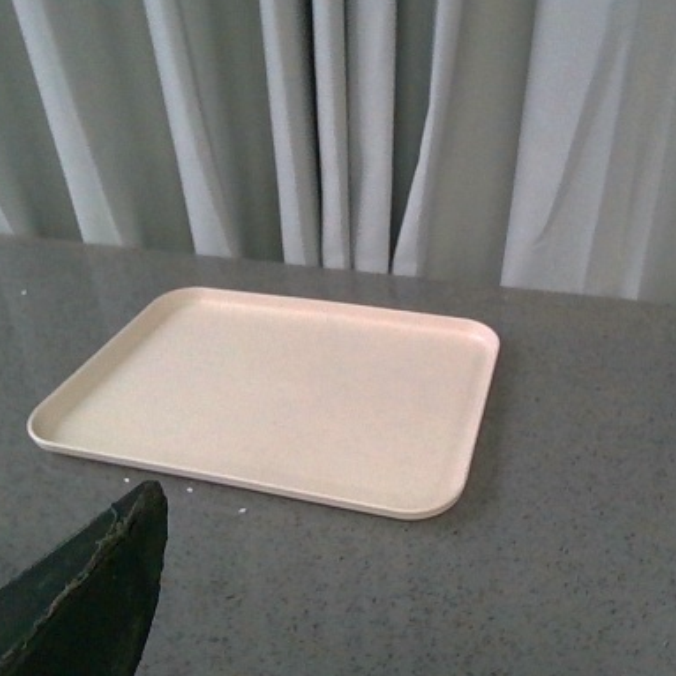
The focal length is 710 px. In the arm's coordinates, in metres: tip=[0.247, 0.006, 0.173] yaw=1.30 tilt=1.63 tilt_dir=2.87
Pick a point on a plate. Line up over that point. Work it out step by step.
Plate: pixel (279, 394)
Spot straight below the gripper: below the image
Gap right in the image ≈ -0.104 m
Gap up in the image ≈ 0.376 m
Image right, in the arm's axes = (cos(yaw), sin(yaw)) = (cos(1.30), sin(1.30)) = (0.267, 0.964)
Image up, in the arm's axes = (-sin(yaw), cos(yaw)) = (-0.964, 0.267)
Move = gap right * image right + gap up * image up = -0.104 * (0.267, 0.964) + 0.376 * (-0.964, 0.267) = (-0.390, 0.000) m
New position = tip + move = (0.247, 0.006) + (-0.390, 0.000) = (-0.143, 0.006) m
Length of the move = sqrt((-0.390)^2 + 0.000^2) = 0.390 m
Lined up to begin with (within 0.02 m)? 0.390 >= 0.02, so no
